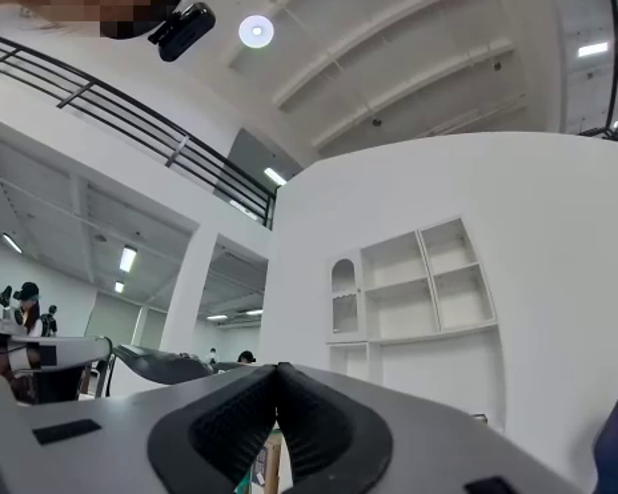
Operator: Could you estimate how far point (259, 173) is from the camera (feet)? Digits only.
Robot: 15
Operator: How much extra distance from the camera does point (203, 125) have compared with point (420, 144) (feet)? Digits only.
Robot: 3
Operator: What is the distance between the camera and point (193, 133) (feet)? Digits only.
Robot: 8
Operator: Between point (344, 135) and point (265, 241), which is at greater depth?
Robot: point (344, 135)
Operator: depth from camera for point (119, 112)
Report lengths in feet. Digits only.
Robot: 5
